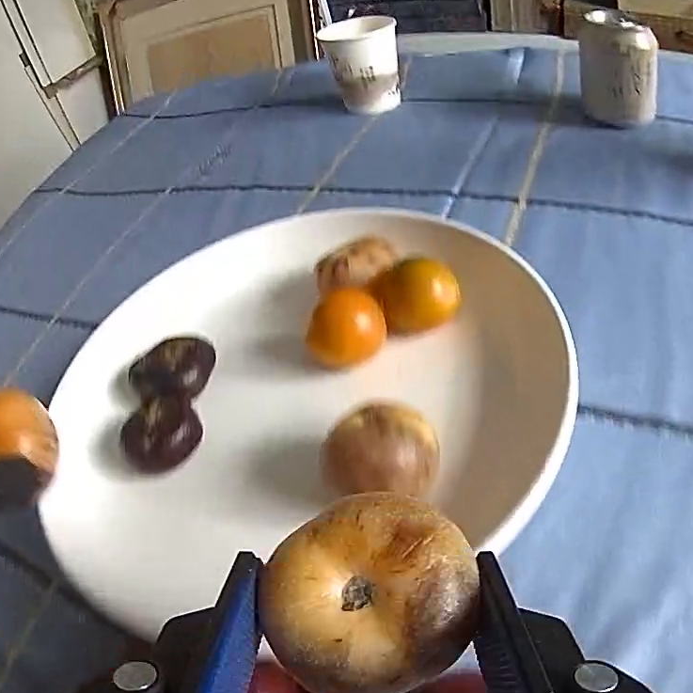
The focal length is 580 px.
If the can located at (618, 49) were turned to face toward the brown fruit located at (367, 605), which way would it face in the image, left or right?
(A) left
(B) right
A
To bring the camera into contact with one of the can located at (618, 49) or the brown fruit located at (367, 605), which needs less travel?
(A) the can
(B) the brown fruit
B
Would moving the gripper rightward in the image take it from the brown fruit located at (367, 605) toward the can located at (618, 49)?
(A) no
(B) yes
B
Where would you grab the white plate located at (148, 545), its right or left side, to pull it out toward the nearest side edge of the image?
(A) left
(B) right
A
